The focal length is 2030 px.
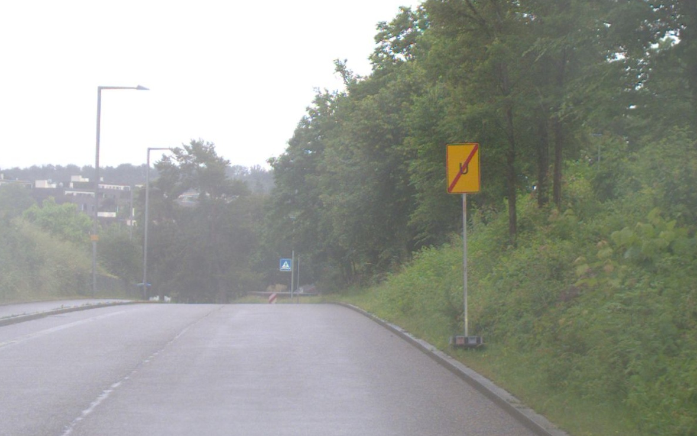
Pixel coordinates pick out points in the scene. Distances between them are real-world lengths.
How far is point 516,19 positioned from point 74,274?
33451 mm

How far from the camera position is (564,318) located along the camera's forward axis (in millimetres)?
21140

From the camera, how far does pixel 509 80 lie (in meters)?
34.6

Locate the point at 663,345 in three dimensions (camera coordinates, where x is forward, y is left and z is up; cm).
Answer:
(1618, -250, -101)

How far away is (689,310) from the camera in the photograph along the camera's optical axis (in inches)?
666

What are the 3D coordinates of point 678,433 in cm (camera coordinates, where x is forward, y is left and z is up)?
(1319, -214, -139)

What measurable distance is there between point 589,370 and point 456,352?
29.6 feet

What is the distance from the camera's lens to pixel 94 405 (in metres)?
17.6

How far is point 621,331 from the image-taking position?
17801 millimetres

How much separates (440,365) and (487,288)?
595 cm

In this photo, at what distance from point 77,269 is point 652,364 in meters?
53.6

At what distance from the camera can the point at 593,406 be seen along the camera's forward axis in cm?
1603

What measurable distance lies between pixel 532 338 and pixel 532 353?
0.51m

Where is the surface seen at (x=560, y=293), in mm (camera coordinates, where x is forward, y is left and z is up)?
(23837, -2482, -874)

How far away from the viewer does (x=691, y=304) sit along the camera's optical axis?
1736 cm

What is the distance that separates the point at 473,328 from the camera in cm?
2909

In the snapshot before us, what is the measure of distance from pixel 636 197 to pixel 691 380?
16.8m

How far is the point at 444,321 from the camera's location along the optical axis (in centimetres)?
3245
